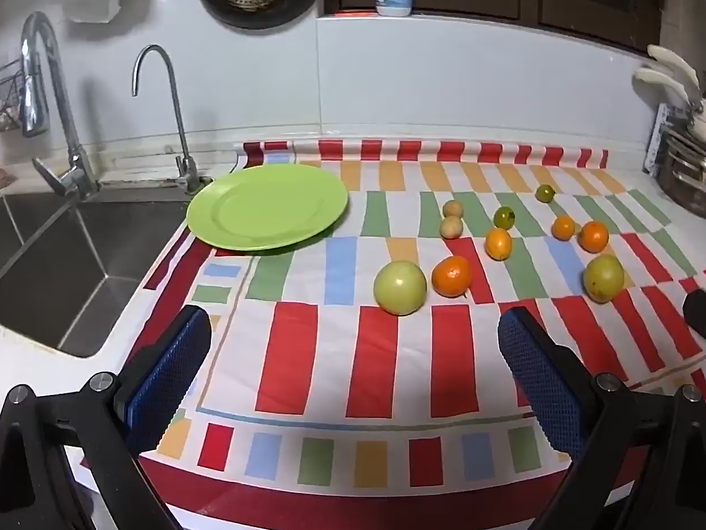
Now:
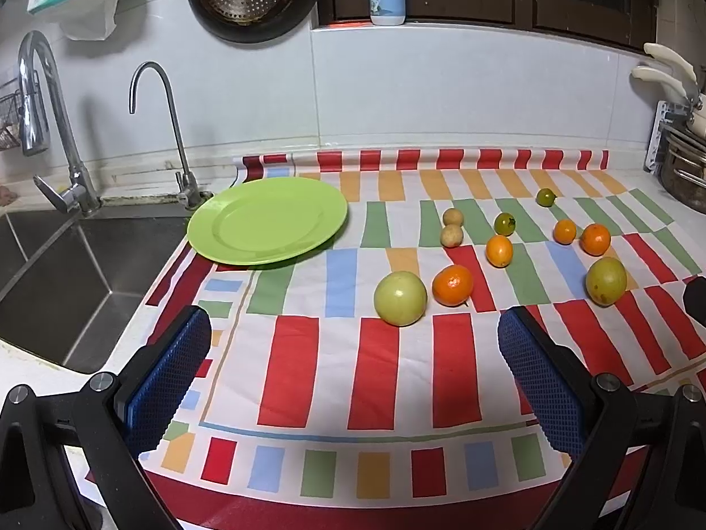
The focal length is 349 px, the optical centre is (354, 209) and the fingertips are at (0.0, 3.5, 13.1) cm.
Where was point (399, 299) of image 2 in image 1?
[398, 288]
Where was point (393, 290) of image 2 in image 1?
[393, 279]
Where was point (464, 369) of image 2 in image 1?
[462, 360]
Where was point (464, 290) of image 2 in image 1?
[463, 281]
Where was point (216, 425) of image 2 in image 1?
[213, 410]
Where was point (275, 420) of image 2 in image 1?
[273, 406]
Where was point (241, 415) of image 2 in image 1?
[239, 401]
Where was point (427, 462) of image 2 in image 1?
[424, 451]
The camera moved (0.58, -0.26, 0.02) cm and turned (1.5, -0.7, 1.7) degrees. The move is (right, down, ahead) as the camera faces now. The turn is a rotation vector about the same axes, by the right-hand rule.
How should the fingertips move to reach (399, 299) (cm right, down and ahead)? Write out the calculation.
Same point in image 1: (398, 288)
Lens distortion: small
With the camera's turn undone = (398, 288) rotated by (-1.5, 0.7, -1.7) degrees = (405, 296)
Parallax in x = 405 − 399 = 6 px, too small to triangulate
Depth ≈ 29.6 cm
Right of the camera ≈ 3.9 cm
Down from the camera ≈ 7.9 cm
Offset = (right, down, depth) − fingertips = (3.9, 7.9, 29.6) − (0.0, 3.5, 13.1) = (3.9, 4.4, 16.5) cm
If I closed now, would that point be between the fingertips? no
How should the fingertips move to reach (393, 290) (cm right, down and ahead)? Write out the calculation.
Same point in image 1: (393, 279)
Lens distortion: small
With the camera's turn undone = (393, 279) rotated by (-1.5, 0.7, -1.7) degrees = (400, 287)
Parallax in x = 400 − 393 = 7 px, too small to triangulate
Depth ≈ 29.9 cm
Right of the camera ≈ 3.4 cm
Down from the camera ≈ 7.1 cm
Offset = (right, down, depth) − fingertips = (3.4, 7.1, 29.9) − (0.0, 3.5, 13.1) = (3.4, 3.6, 16.8) cm
If I closed now, would that point be between the fingertips? no
